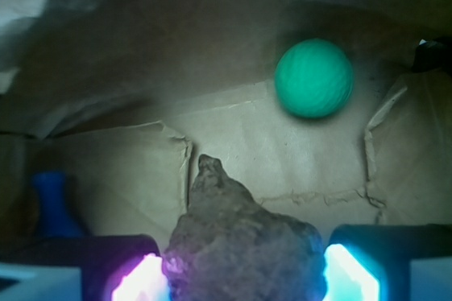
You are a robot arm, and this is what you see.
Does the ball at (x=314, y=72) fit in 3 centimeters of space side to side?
No
